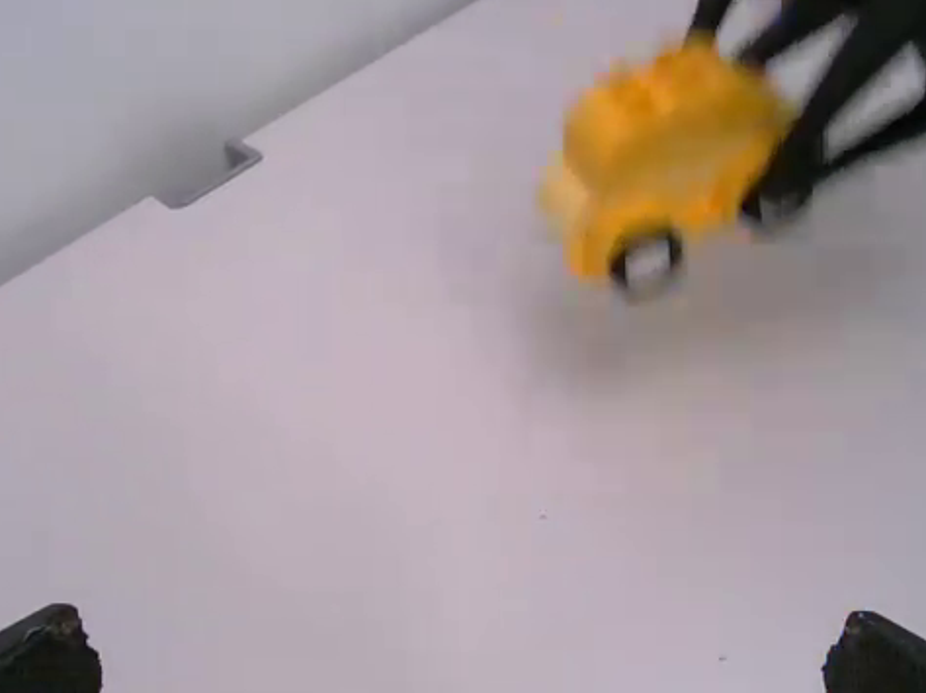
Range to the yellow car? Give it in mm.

234 mm.

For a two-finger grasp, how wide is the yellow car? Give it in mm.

80 mm.

